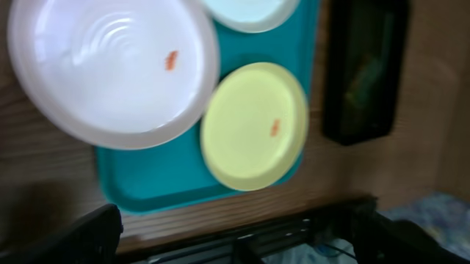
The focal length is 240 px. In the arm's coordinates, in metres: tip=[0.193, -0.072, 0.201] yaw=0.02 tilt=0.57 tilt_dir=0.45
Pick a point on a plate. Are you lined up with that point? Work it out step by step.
Plate: at (255, 120)
Going straight down, the gripper lands at: (142, 126)
Gap right in the picture ≈ 0.161 m
Gap up in the picture ≈ -0.009 m, ignoring height (the point only appears above the landing spot because of the viewpoint)
Picture right, in the arm's axes = (cos(yaw), sin(yaw)) = (cos(0.02), sin(0.02)) = (1.000, 0.020)
Picture up, in the arm's axes = (-sin(yaw), cos(yaw)) = (-0.020, 1.000)
Move = gap right × picture right + gap up × picture up = 0.161 × (1.000, 0.020) + (-0.009) × (-0.020, 1.000) = (0.161, -0.006) m
Target = tip + move = (0.193, -0.072) + (0.161, -0.006) = (0.354, -0.078) m
Distance to move = √(0.161² + (-0.006)²) = 0.161 m
Lined up (within 0.02 m)? 0.161 ≥ 0.02, so no
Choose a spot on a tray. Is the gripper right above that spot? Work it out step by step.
Tray: at (157, 179)
Going straight down, the gripper lands at: (142, 126)
Gap right in the picture ≈ 0.015 m
Gap up in the picture ≈ -0.071 m
Picture right, in the arm's axes = (cos(yaw), sin(yaw)) = (cos(0.02), sin(0.02)) = (1.000, 0.020)
Picture up, in the arm's axes = (-sin(yaw), cos(yaw)) = (-0.020, 1.000)
Move = gap right × picture right + gap up × picture up = 0.015 × (1.000, 0.020) + (-0.071) × (-0.020, 1.000) = (0.016, -0.071) m
Target = tip + move = (0.193, -0.072) + (0.016, -0.071) = (0.209, -0.143) m
Distance to move = √(0.016² + (-0.071)²) = 0.073 m
Lined up (within 0.02 m)? 0.073 ≥ 0.02, so no
